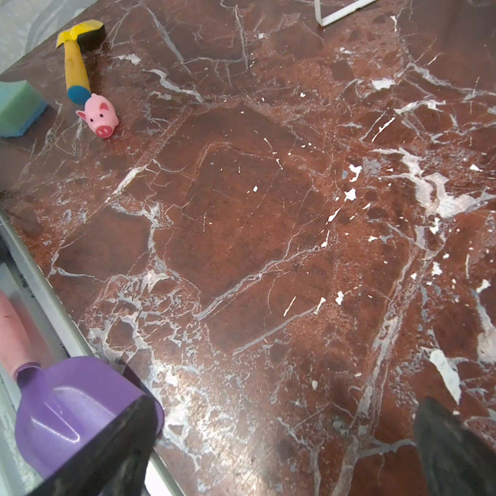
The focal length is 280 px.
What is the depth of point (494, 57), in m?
0.257
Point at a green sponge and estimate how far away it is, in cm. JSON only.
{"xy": [0, 107], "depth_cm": 34.3}
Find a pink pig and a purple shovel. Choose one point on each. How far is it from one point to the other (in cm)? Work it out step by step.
Pink pig: at (99, 117), depth ≈ 30.9 cm
Purple shovel: at (75, 395), depth ≈ 18.0 cm
Difference across the image ≈ 23.4 cm
Depth difference = 30.9 - 18.0 = 12.9 cm
Straight-line distance = √(difference across the image² + depth difference²) = √(23.4² + 12.9²) = 26.7 cm
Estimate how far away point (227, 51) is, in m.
0.349
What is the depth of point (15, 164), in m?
0.342
